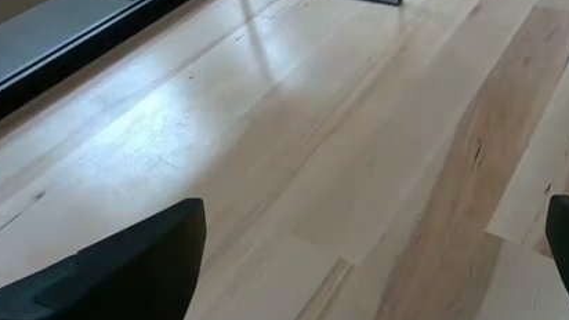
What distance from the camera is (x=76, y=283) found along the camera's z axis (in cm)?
7.0

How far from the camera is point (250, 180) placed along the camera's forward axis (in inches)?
10.81

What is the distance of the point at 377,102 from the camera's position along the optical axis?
29.9 centimetres

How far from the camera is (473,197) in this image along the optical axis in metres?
0.23

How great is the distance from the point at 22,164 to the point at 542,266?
33.3 cm

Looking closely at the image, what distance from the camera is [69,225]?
28.2cm

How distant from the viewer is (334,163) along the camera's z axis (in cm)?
27.0

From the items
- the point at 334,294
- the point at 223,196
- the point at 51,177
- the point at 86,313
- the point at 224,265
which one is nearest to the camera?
the point at 86,313

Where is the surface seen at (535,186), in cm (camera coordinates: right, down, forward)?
(13.3, 1.5, 22.5)

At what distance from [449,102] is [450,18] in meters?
0.11

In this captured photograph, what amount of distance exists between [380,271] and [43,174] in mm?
238

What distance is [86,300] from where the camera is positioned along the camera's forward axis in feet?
0.23

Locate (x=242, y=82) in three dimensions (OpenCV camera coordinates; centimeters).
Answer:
(-3.1, -6.1, 35.0)

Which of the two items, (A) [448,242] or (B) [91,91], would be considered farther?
(B) [91,91]

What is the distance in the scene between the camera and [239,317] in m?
0.21

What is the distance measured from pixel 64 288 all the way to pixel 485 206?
0.21 m

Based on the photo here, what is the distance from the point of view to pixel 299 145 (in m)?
0.29

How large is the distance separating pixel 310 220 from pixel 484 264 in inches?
3.60

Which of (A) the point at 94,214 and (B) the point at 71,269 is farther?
(A) the point at 94,214

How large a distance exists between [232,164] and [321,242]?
8.5cm

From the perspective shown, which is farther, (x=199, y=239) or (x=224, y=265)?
(x=224, y=265)

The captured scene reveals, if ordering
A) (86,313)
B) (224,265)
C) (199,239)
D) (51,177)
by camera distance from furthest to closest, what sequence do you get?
(51,177) > (224,265) > (199,239) > (86,313)

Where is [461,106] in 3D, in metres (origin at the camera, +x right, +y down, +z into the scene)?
(0.116, -0.035, 0.279)
